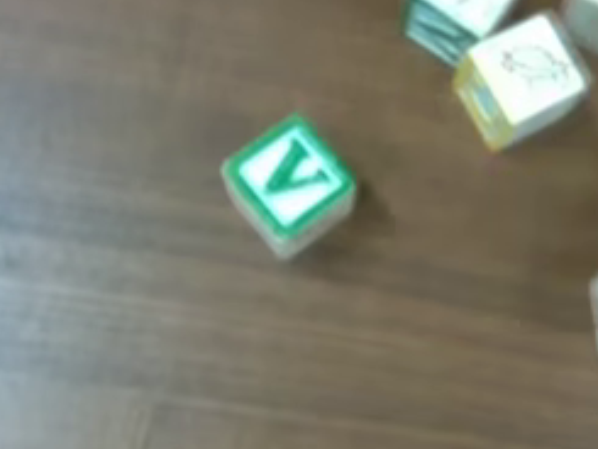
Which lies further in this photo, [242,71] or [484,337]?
[242,71]

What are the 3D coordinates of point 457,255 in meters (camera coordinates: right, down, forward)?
(0.055, 0.010, 0.269)

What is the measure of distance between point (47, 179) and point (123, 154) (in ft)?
0.080

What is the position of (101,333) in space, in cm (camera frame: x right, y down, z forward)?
(-6.0, 3.5, 26.5)

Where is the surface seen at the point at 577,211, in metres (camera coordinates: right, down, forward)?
(0.099, -0.006, 0.272)

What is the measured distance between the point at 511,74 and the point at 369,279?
3.21 inches

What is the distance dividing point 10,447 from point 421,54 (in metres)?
0.185

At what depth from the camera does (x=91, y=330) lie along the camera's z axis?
10.45 inches

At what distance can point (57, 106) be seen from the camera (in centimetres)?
28.5

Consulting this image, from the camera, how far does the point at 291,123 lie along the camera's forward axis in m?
0.249

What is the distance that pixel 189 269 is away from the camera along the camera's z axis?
0.270m

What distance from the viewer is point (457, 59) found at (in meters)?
0.278

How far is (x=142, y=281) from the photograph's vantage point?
269mm

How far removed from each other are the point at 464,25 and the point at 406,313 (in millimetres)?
96

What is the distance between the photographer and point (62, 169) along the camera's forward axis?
0.916 ft

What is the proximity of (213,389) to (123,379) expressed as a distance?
0.090ft

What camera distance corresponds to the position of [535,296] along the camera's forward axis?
0.264m

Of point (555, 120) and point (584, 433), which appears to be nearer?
point (584, 433)

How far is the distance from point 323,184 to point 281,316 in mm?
48

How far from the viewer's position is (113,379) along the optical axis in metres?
0.261

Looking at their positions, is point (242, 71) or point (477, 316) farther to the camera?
point (242, 71)
